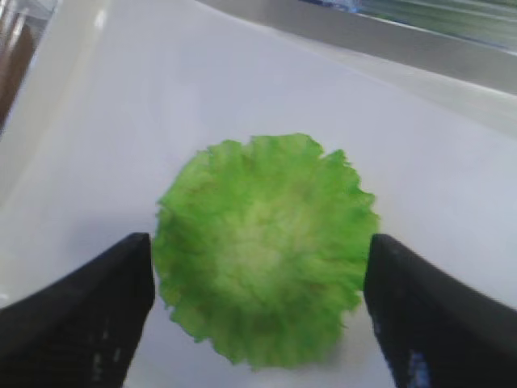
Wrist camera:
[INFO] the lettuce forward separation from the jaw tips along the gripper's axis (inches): 2.9
